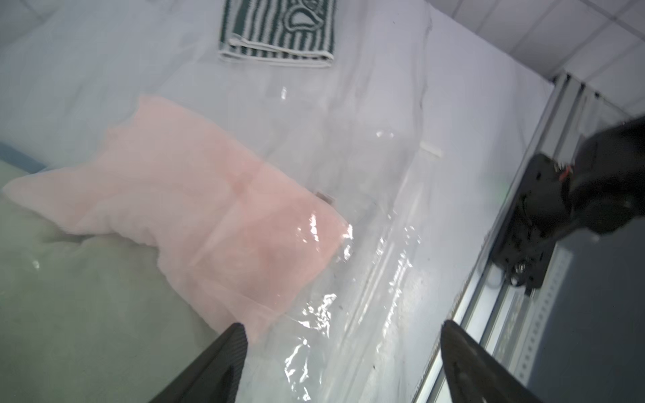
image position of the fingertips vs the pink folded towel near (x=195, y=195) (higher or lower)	lower
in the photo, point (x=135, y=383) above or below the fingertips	below
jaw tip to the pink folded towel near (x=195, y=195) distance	23.9 cm
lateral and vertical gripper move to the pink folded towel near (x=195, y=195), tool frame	15.9 cm to the left and 2.5 cm down
